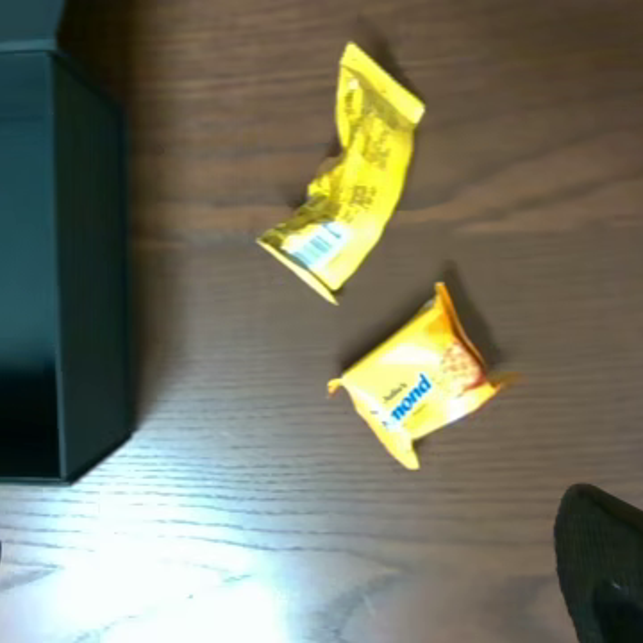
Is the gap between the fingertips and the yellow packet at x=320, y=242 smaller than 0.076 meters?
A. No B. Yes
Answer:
A. No
